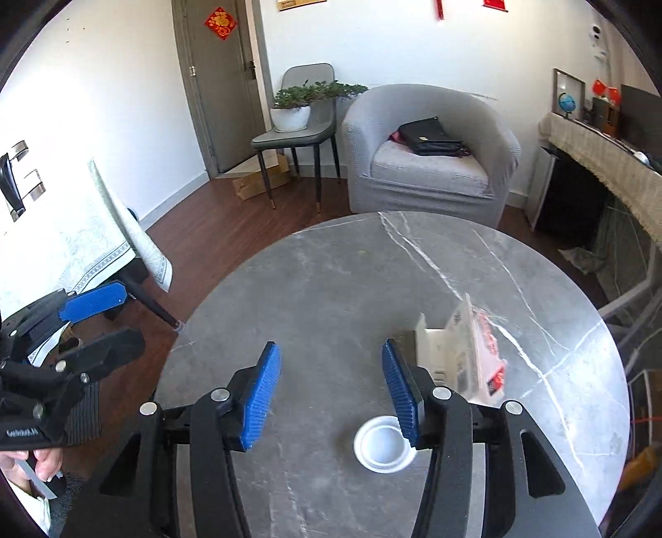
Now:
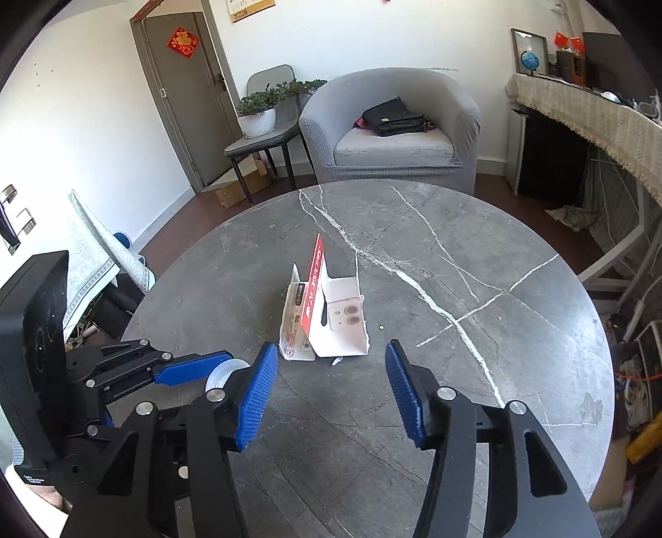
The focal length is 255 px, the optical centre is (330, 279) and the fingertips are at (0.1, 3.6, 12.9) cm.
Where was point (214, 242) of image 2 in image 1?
[289, 258]
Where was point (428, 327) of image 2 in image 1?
[526, 382]
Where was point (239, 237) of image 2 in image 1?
[323, 258]
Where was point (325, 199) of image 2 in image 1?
[413, 232]
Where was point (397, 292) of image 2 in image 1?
[502, 348]
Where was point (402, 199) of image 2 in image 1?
[486, 248]
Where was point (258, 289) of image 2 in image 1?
[369, 333]
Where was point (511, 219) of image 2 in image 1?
[569, 282]
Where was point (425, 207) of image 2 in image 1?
[508, 260]
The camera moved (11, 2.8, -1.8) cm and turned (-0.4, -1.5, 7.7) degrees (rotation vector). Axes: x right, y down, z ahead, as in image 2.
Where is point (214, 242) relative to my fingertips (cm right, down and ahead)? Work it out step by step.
Same point in image 1: (289, 258)
Lens distortion: too large to triangulate
Depth ≈ 31.0 cm
Right of the camera ≈ -15.4 cm
Down from the camera ≈ -4.9 cm
Offset = (right, down, depth) - fingertips = (-15.4, -4.9, 31.0) - (0.1, 3.6, 12.9) = (-15.5, -8.5, 18.1) cm
Would the fingertips close on that exact spot? no
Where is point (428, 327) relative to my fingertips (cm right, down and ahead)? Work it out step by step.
Same point in image 1: (526, 382)
Lens distortion: too large to triangulate
Depth ≈ 16.5 cm
Right of the camera ≈ 6.8 cm
Down from the camera ≈ 3.4 cm
Offset = (right, down, depth) - fingertips = (6.8, 3.4, 16.5) - (0.1, 3.6, 12.9) = (6.7, -0.2, 3.6) cm
Would the fingertips close on that exact spot? no
